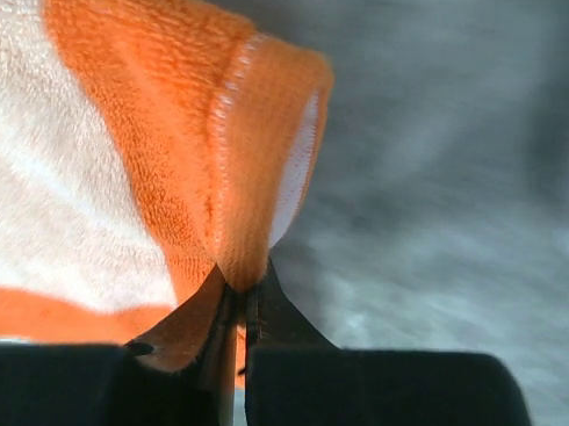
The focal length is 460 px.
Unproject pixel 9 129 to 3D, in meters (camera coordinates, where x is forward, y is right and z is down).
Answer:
(0.122, -0.077, -0.023)

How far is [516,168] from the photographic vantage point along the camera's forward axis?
128 millimetres

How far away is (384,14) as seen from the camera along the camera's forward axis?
10.1 cm

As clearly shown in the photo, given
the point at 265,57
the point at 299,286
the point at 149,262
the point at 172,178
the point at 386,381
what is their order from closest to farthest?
the point at 386,381 < the point at 265,57 < the point at 172,178 < the point at 149,262 < the point at 299,286

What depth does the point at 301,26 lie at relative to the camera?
0.104 m

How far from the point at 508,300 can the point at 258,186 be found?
112 mm

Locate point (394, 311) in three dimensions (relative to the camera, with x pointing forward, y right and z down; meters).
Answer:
(0.185, 0.044, 0.039)

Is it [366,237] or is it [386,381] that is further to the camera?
[366,237]

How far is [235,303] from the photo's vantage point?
10.2cm

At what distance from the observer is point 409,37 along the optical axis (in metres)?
0.104

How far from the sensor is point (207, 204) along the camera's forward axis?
125 millimetres

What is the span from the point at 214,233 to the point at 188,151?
25 millimetres

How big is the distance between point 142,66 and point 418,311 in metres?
0.138

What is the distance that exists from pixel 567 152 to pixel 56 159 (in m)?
0.139

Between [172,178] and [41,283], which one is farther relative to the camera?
[41,283]

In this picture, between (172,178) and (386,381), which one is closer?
(386,381)

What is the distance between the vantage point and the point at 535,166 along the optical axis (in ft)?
0.415

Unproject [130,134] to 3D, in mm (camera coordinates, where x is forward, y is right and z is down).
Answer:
(120, -41, -21)

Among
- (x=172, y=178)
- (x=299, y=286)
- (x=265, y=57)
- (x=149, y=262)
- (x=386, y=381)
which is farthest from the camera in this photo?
(x=299, y=286)

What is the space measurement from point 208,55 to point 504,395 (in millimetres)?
90

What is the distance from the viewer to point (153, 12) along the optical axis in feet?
0.321

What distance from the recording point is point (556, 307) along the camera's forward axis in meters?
0.172
